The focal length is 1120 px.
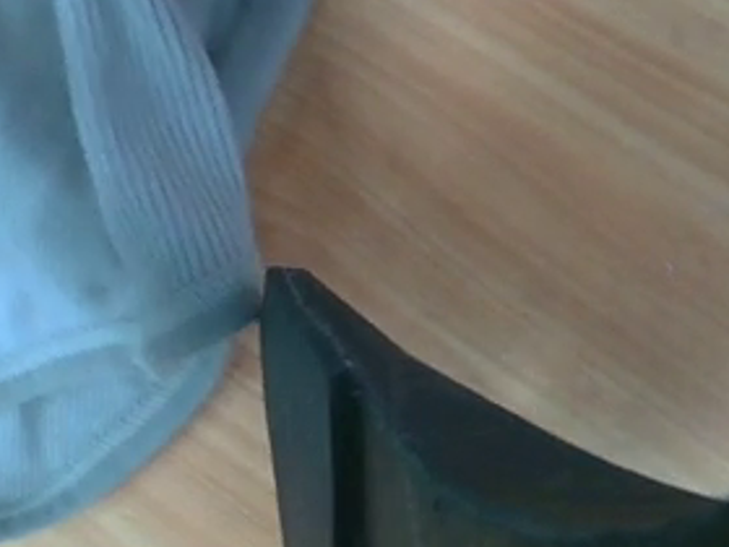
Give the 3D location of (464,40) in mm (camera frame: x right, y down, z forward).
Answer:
(15, -37, 181)

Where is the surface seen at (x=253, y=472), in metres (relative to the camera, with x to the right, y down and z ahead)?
(-0.021, 0.036, 0.207)

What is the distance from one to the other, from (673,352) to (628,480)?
0.11 m

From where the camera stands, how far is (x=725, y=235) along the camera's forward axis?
0.19 metres

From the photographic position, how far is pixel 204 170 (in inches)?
6.67

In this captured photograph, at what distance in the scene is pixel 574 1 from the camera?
17.8cm

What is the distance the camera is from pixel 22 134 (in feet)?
0.57

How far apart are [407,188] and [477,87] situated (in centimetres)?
2.0

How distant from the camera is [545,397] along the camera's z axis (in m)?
0.20

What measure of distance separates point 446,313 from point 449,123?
0.105ft

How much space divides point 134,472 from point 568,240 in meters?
0.09

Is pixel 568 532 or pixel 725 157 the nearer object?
pixel 568 532

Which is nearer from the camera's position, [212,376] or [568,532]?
[568,532]

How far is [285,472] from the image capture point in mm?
131

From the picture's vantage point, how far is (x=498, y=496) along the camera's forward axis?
0.07 metres

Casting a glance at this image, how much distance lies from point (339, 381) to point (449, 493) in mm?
28

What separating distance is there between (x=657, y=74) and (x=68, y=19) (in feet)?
0.29

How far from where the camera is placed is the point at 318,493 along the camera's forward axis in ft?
0.36

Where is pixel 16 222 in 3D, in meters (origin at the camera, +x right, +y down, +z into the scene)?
(-0.057, -0.008, 0.177)

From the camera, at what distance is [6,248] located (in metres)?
0.18
